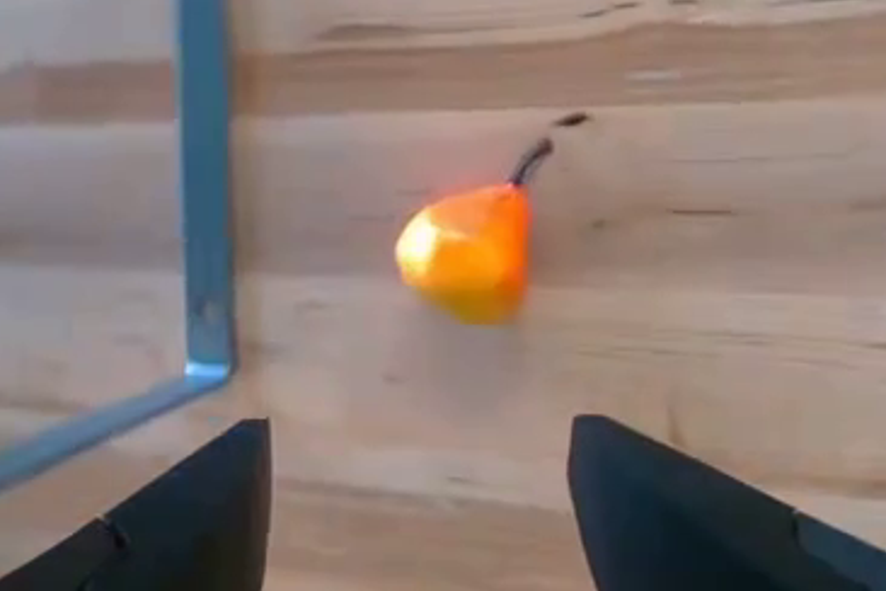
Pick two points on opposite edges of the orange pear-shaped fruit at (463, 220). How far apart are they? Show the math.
Actual size ≈ 2.5 cm
Endpoints: (416, 212), (528, 233)
Size in pixels = √((528 - 416)² + (233 - 212)²) = 114 px
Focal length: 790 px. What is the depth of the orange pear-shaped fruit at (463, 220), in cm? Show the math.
Distance = focal length · actual size / size in pixels = 790 · 2.5 / 114 = 17.3 cm
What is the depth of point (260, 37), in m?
0.206
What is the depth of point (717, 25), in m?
0.171
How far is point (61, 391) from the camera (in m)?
0.244
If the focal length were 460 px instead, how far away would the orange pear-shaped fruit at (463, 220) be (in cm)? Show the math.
Distance = focal length · actual size / size in pixels = 460 · 2.5 / 114 = 10.1 cm
